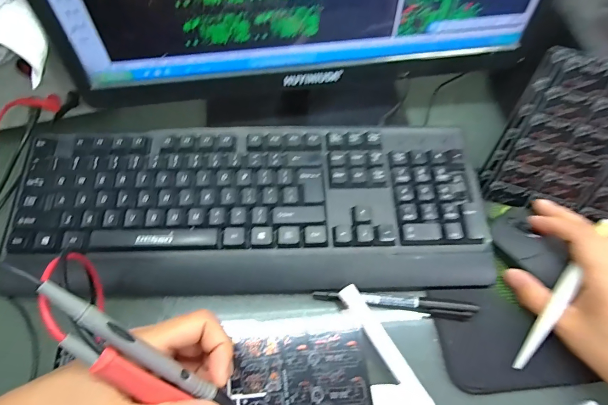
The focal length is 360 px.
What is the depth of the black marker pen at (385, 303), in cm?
31.3
